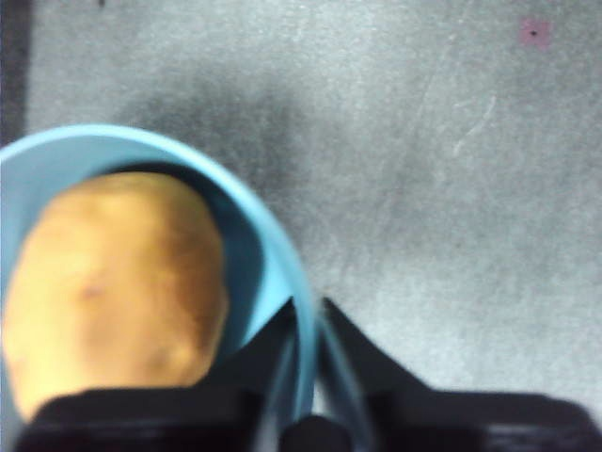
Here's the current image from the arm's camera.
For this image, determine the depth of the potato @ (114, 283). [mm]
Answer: Close to 112 millimeters.
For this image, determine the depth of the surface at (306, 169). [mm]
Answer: Close to 165 millimeters.
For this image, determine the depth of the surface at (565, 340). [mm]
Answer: Close to 156 millimeters.
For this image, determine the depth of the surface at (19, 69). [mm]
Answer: Close to 180 millimeters.
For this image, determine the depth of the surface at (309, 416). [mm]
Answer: Close to 76 millimeters.
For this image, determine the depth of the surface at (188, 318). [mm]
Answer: Close to 116 millimeters.
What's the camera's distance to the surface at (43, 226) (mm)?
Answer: About 120 millimeters from the camera.
